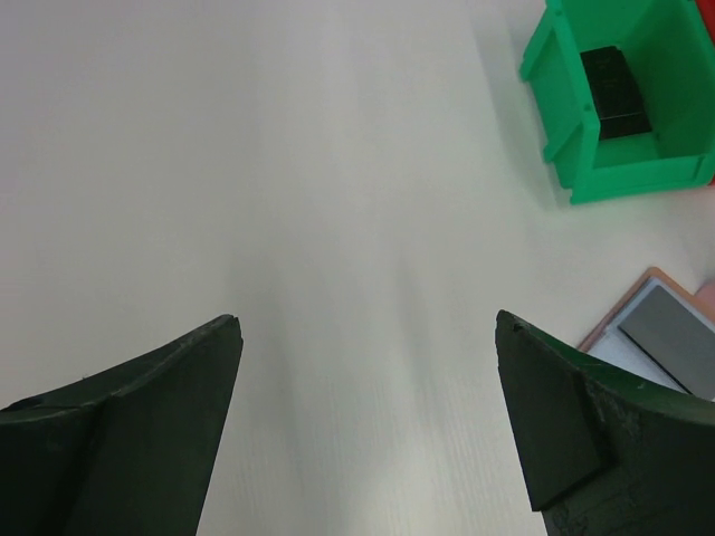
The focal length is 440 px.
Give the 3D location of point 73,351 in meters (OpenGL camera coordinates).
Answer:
(-0.234, -0.067, -0.349)

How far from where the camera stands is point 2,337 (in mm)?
352

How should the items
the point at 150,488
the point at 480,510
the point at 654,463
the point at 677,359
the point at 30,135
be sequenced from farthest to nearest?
the point at 30,135 → the point at 677,359 → the point at 480,510 → the point at 150,488 → the point at 654,463

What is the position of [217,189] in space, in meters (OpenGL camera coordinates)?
(-0.130, 0.071, -0.388)

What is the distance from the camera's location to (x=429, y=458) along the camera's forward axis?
1.077 feet

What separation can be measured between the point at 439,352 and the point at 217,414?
0.813 feet

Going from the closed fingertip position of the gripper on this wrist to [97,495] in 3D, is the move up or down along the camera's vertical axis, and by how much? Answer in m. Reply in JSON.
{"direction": "down", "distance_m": 0.019}

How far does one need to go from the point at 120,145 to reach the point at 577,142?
1.312 ft

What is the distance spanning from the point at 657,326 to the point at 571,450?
1.066ft

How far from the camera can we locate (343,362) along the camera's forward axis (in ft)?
1.14

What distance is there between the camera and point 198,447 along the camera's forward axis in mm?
113

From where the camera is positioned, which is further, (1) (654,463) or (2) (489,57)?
(2) (489,57)

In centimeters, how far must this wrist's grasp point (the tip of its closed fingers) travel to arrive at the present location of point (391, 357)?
20.7

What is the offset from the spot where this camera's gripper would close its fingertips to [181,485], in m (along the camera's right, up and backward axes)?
(-0.044, -0.032, 0.047)

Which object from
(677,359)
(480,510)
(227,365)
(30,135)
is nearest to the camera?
(227,365)

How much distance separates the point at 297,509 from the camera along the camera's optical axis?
1.044ft

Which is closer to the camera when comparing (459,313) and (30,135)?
(459,313)

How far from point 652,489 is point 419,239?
31.5cm

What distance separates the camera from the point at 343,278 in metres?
0.37

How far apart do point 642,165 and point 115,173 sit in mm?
452

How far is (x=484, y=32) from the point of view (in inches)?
17.21

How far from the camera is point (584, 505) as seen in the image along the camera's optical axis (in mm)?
86

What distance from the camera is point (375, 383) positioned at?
34.3cm

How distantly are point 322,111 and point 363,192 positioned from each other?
3.66 inches

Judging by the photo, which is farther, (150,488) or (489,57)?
(489,57)

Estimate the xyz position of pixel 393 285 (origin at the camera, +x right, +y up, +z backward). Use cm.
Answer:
(2.5, -1.4, -36.5)

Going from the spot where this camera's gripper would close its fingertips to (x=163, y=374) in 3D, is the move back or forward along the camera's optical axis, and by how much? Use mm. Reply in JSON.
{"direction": "back", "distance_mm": 55}
